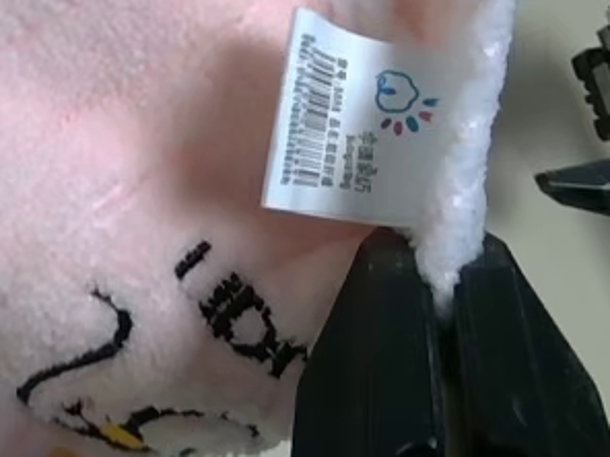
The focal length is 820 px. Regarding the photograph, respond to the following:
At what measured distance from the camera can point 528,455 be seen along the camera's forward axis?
76mm

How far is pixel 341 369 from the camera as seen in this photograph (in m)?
0.089

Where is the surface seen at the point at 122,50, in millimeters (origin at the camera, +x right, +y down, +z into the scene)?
(-29, -28, 128)

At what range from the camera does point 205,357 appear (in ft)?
0.411

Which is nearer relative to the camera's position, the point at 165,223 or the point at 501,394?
the point at 501,394

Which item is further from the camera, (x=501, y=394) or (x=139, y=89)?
(x=139, y=89)

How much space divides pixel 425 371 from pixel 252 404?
0.155 ft

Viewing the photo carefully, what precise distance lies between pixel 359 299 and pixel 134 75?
0.056m

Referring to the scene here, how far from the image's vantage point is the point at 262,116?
0.428 feet

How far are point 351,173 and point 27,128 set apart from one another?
5.4 cm

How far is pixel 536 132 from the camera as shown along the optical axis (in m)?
0.402

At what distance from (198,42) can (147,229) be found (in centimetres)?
3.1

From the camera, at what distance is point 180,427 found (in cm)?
12.8

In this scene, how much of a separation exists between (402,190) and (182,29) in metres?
0.045

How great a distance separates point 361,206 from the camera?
4.57 inches

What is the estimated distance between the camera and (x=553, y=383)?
8.6 cm

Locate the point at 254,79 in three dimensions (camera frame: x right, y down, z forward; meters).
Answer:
(-0.008, -0.024, 0.132)

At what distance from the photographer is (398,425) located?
79 mm

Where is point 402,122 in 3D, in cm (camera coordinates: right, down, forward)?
(1.5, -1.6, 12.0)

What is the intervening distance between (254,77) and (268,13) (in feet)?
0.040
